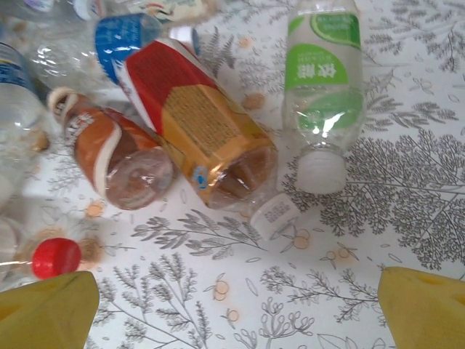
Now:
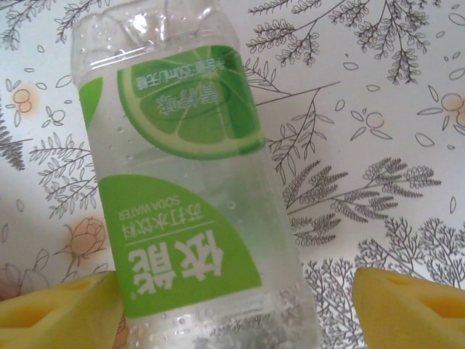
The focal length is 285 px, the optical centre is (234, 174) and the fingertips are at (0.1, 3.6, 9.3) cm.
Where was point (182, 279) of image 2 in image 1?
[317, 76]
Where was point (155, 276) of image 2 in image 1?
[307, 73]
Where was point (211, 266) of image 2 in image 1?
[329, 74]
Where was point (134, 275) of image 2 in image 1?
[298, 72]
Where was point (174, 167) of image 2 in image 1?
[325, 44]
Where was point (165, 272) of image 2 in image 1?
[311, 73]
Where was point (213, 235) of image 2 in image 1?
[333, 65]
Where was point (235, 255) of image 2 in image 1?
[340, 72]
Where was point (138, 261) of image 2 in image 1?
[301, 68]
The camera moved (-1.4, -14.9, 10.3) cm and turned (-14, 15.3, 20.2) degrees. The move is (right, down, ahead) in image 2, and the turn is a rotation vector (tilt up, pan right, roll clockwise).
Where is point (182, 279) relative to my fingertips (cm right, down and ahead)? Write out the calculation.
Same point in image 1: (317, 76)
Lens distortion: small
Corrected for the turn = (317, 76) rotated by (14, -15.3, -20.2) degrees = (190, -18)
Shift in y = -18 - 279 = -297 px
Pixels from centre = -18 - 174 = -192 px
Depth = (focal length * move down - pixels from centre * move ahead) / shift = (285 * (-14.9) - (-192) * 10.3) / (-297) = (-4246.5 - (-1977.6)) / (-297) = -2268.9 / (-297) = 7.6 cm
Right of the camera = (x - centre x) * depth / focal length = (182 - 234) * 7.6 / 285 = -1.4 cm
Down from the camera = (y - centre y) * depth / focal length = (279 - 174) * 7.6 / 285 = 2.8 cm
From the fingertips = (right, down, depth) - fingertips = (-1.4, 2.8, 7.6) - (0.1, 3.6, 9.3) = (-1.5, -0.8, -1.7) cm
If I closed now, would that point be between the fingertips? maybe
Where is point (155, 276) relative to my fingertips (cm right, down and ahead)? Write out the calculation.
Same point in image 1: (307, 73)
Lens distortion: small
Corrected for the turn = (307, 73) rotated by (14, -15.3, -20.2) degrees = (178, -20)
Shift in y = -20 - 276 = -296 px
Pixels from centre = -20 - 174 = -194 px
Depth = (focal length * move down - pixels from centre * move ahead) / shift = (285 * (-14.9) - (-194) * 10.3) / (-296) = (-4246.5 - (-1998.2)) / (-296) = -2248.3 / (-296) = 7.6 cm
Right of the camera = (x - centre x) * depth / focal length = (155 - 234) * 7.6 / 285 = -2.1 cm
Down from the camera = (y - centre y) * depth / focal length = (276 - 174) * 7.6 / 285 = 2.7 cm
From the fingertips = (right, down, depth) - fingertips = (-2.1, 2.7, 7.6) - (0.1, 3.6, 9.3) = (-2.2, -0.9, -1.7) cm
If I closed now, would that point be between the fingertips? maybe
